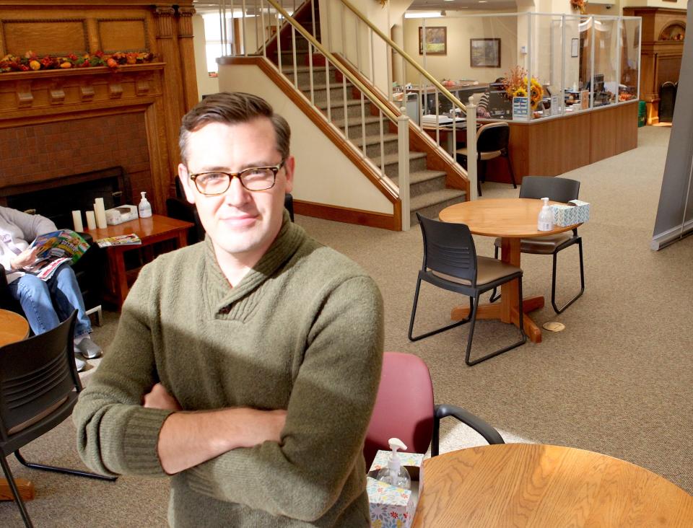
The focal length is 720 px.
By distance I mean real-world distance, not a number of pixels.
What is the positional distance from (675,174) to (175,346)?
6.29 meters

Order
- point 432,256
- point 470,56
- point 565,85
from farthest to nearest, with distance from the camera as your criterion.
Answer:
point 470,56
point 565,85
point 432,256

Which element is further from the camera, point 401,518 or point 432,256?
point 432,256

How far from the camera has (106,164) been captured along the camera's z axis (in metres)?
6.10

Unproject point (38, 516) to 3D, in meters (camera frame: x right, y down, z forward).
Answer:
(-1.35, 1.11, 3.15)

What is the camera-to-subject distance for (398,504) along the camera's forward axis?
1612mm

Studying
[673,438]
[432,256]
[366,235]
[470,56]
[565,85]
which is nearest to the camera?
[673,438]

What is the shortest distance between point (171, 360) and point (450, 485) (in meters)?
0.87

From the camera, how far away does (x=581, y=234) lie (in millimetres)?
7012

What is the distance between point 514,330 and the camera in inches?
193

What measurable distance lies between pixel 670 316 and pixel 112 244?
3.99 metres

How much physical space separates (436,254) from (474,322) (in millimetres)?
487

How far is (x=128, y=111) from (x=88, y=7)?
879 mm

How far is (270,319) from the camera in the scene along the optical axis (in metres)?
1.23

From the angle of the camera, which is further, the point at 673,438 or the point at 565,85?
the point at 565,85

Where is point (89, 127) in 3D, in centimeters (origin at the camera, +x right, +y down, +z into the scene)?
(-211, -112, 592)

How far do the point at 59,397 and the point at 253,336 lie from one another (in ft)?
7.48

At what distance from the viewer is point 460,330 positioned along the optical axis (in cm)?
491

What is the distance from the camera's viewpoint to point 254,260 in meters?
1.27

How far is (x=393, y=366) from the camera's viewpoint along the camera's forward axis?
7.71 ft

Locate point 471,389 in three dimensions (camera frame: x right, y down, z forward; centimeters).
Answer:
(71, 71, 409)

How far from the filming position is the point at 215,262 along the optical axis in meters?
1.32

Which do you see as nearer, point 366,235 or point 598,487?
point 598,487
